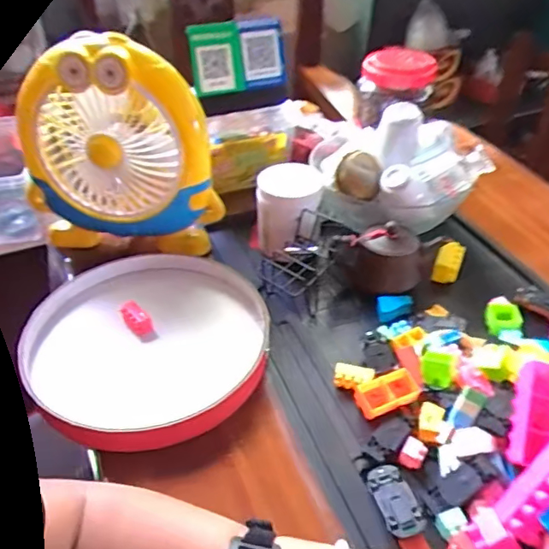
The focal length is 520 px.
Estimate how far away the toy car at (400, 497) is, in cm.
46.1
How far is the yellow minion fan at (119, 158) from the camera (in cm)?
65.9
